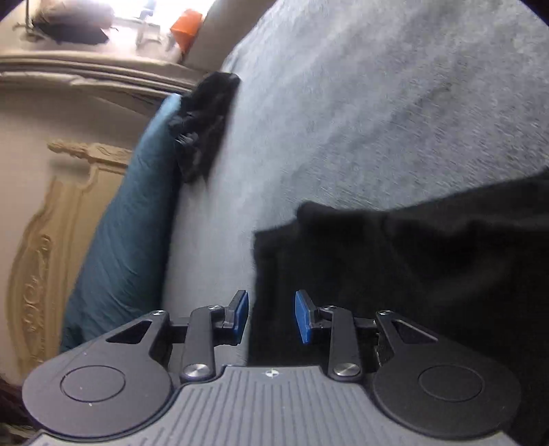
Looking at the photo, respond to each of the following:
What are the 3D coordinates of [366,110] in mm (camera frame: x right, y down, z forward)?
(64, -85, 152)

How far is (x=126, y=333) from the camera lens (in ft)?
0.233

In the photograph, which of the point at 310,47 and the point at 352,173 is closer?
the point at 352,173

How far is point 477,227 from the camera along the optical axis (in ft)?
0.242

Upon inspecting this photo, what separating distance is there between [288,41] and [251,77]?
113 mm

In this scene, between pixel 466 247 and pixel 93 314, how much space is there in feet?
3.063

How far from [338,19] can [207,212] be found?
0.344 m

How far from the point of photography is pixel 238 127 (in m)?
0.366

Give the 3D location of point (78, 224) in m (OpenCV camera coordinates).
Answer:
(-0.978, -0.059, 1.030)

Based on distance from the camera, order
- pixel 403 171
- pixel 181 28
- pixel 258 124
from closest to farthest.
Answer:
pixel 403 171
pixel 258 124
pixel 181 28

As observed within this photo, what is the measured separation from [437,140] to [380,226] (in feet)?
0.186

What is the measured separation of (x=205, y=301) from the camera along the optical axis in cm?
35.3

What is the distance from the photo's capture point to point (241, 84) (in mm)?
412

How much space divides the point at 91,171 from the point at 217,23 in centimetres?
99.2

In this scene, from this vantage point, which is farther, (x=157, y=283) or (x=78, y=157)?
(x=78, y=157)

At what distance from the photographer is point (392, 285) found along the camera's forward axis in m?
0.107

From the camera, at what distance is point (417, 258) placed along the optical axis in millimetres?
96

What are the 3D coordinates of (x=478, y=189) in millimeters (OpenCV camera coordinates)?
(91, -20, 85)

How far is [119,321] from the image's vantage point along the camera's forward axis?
641 mm

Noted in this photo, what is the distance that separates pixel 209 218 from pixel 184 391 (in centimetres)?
36.8

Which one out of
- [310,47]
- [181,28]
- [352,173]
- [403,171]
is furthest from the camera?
[181,28]

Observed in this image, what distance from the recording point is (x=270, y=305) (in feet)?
0.608

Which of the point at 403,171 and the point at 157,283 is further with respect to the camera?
the point at 157,283
